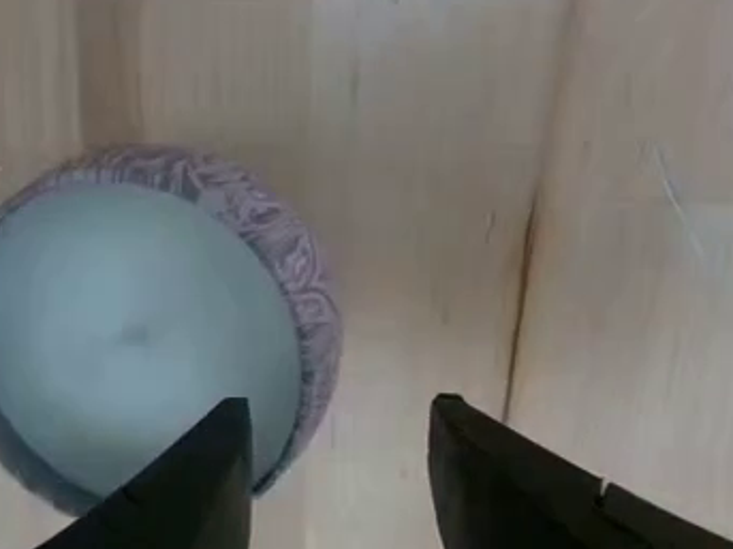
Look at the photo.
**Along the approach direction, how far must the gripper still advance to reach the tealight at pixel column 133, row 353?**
2.0 cm along the approach axis.

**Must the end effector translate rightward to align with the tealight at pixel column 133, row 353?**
No.

